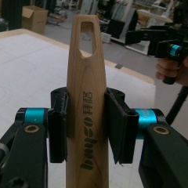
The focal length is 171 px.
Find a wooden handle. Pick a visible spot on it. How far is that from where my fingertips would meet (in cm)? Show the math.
Where the fingertips would meet: pixel (84, 105), depth ≈ 11.4 cm
Wooden handle: pixel (86, 78), depth ≈ 8.5 cm
Forward = object depth − fingertip depth = 8.5 − 11.4 = -2.9 cm
Right of the fingertips ≈ -0.1 cm
Down from the fingertips ≈ -1.5 cm
Distance = √(forward² + right² + down²) = √((-2.9)² + (-0.1)² + (-1.5)²) = 3.3 cm
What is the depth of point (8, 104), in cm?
30.5
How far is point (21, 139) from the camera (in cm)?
6.2
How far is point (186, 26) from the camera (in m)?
0.289
